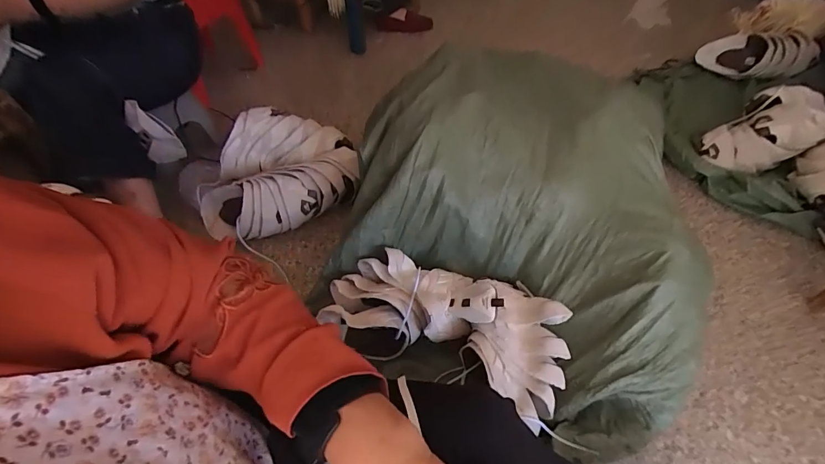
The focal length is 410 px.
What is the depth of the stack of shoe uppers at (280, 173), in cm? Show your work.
Endpoints: (181, 175), (359, 174)
Real span ≈ 44.9 cm
Span in pixels = √((359 - 181)² + (175 - 174)²) = 178 px
Depth = focal length · real span / span in pixels = 410 · 44.9 / 178 = 103.4 cm
